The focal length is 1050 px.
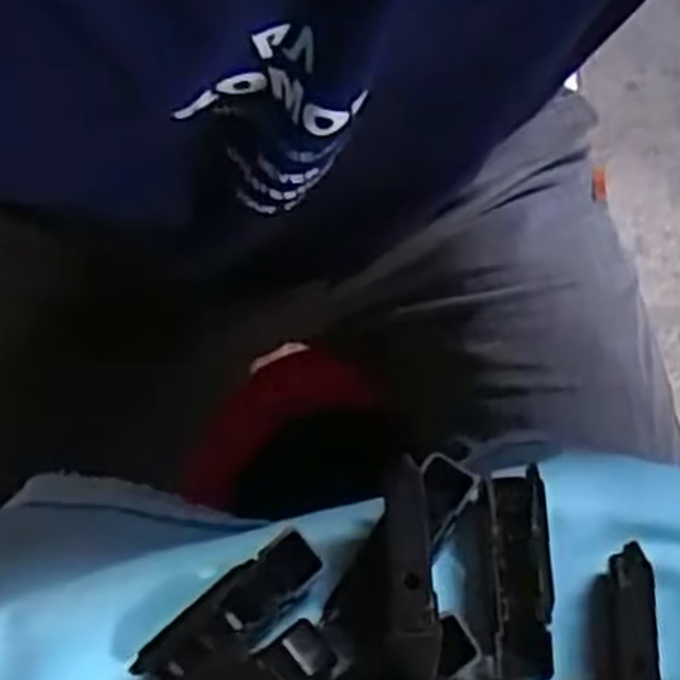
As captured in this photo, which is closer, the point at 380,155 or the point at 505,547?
the point at 505,547

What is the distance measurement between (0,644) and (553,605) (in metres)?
0.18

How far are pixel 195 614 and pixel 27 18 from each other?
0.19m

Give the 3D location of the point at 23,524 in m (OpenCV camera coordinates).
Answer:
(-0.135, 0.079, 0.459)

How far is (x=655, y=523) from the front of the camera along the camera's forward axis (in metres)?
0.34

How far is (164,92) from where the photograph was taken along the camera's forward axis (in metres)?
0.37

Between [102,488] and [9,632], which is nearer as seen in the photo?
[9,632]

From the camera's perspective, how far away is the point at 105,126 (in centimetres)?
38.8

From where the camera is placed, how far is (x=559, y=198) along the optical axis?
64.7 cm

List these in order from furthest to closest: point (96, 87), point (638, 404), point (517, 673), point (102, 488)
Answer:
point (638, 404) → point (102, 488) → point (96, 87) → point (517, 673)

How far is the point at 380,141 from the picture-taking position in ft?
1.34

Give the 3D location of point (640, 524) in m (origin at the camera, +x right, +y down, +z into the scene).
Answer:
(0.100, 0.062, 0.344)

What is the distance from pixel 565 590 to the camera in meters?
0.33

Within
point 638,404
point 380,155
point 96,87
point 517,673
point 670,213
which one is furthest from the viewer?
point 670,213

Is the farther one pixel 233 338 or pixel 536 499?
pixel 233 338

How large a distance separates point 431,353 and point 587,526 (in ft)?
1.22

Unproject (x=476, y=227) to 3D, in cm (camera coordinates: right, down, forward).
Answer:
(8.3, -6.8, 63.1)

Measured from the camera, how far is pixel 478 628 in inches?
13.13

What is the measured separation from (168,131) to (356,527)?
16.9 centimetres

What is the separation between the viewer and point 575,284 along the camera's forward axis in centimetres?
62.8

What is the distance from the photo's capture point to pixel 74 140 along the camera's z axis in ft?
1.29

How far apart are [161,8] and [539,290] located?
1.187ft

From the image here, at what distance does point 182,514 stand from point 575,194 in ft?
1.07
